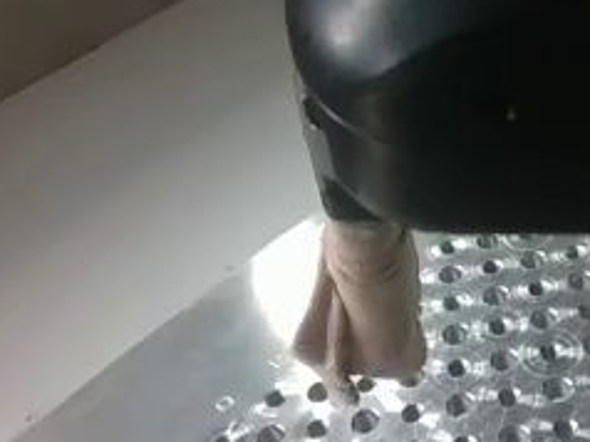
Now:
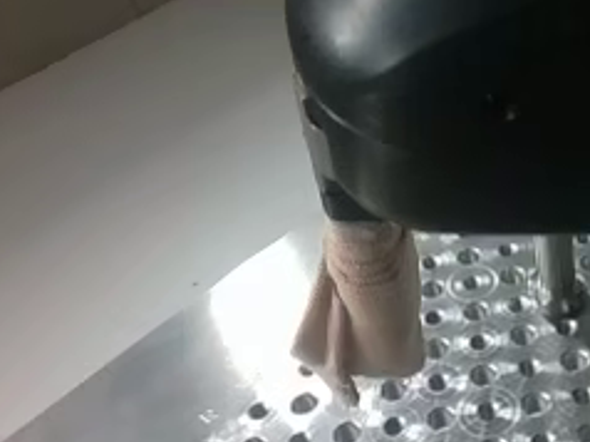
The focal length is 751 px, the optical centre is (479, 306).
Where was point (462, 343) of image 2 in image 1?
[481, 328]
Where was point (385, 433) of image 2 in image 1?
[403, 420]
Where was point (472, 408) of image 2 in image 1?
[492, 394]
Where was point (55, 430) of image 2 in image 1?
[74, 420]
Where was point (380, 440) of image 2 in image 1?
[398, 428]
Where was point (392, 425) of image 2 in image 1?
[411, 413]
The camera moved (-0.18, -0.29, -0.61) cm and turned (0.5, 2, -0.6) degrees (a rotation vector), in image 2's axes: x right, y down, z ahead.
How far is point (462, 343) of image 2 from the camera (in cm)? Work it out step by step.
Same point in image 1: (481, 328)
Lens distortion: small
Without the rotation = (481, 328) rotated by (-0.5, -2, 0.6) degrees = (455, 334)
Parallax in y = 334 − 343 = -9 px, too small to triangulate
Estimated depth ≈ 24.3 cm
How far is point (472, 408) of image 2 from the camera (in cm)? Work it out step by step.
Same point in image 1: (492, 394)
Lens distortion: small
Without the rotation = (492, 394) rotated by (-0.5, -2, 0.6) degrees = (465, 401)
Parallax in x = 465 − 472 = -7 px, too small to triangulate
Estimated depth ≈ 22.4 cm
